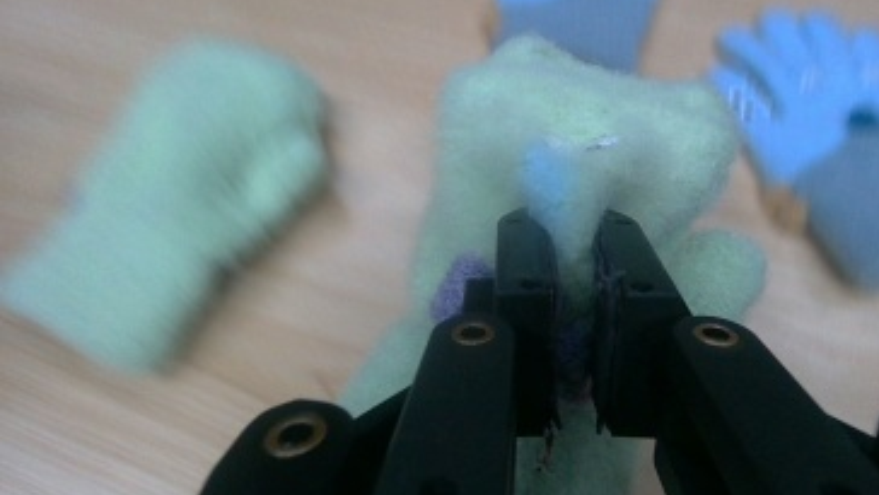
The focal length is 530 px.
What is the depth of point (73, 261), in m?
0.151
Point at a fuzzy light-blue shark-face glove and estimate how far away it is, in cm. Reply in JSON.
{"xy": [208, 165], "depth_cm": 16.3}
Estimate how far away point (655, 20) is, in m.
0.241
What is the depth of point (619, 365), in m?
0.076
